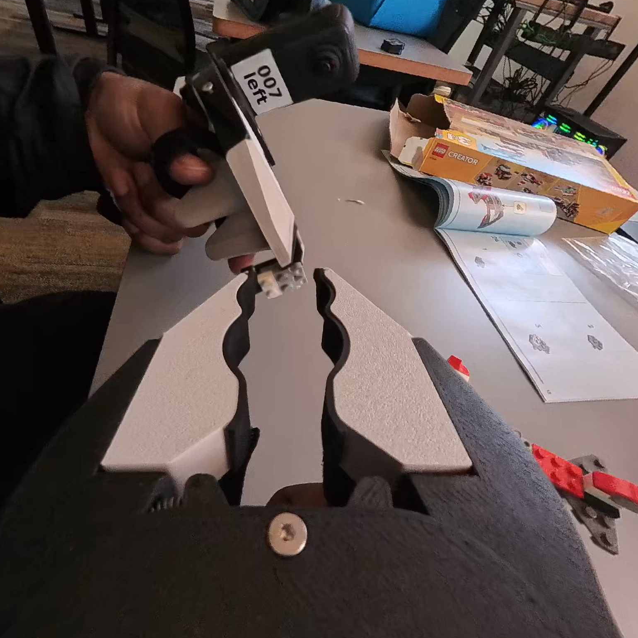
A straight line from the box at column 515, row 161 to the spot at column 624, row 269 would be 0.170 metres long.
A straight line from the spot at column 140, row 96 to the spot at column 298, row 403 would be 0.216 metres long.
A straight line from the spot at column 67, row 17 to the spot at column 209, row 14 would be 1.486 metres long.
A straight line from the spot at column 465, row 5 to the spot at column 327, row 43 would be 1.344 metres long.
Checking the spot at column 327, row 43 against the spot at column 209, row 14, the farther from the camera turns out to be the spot at column 209, row 14.
The spot at column 67, row 17 is farther from the camera than the spot at column 624, row 269 by 2.301 metres.
The scene depth at the box at column 515, row 161 is 0.425 metres.
Compared with the spot at column 140, row 96, the spot at column 465, row 5 is farther from the lens by 0.917 metres.
